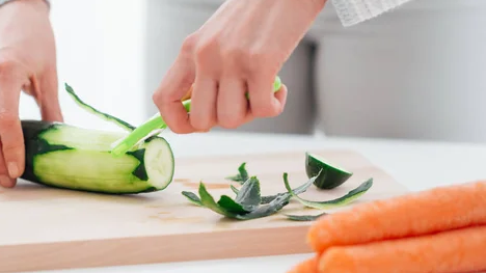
Prompt: Please verify whether the lens is less than 80 cm from the wooden cutting board.
Response: nope

Prompt: Depth to the cucumber at x=93, y=160, please. Answer in a sentence.
Response: The z-distance from the camera to the cucumber at x=93, y=160 is 121.1 cm.

Prompt: Distance of the green-handled peeler from the lens? Answer in a sentence.
Response: In this image, the depth of the green-handled peeler is roughly 118.7 cm.

Prompt: Are the camera and the surface at x=26, y=35 separated by more than 300 cm?
Response: nope

Prompt: the surface at x=11, y=105 vs the surface at x=100, y=260, which is further away
Answer in a sentence.
Response: Between the surface at x=100, y=260 and the surface at x=11, y=105, the one that lies farther from the camera is the surface at x=11, y=105.

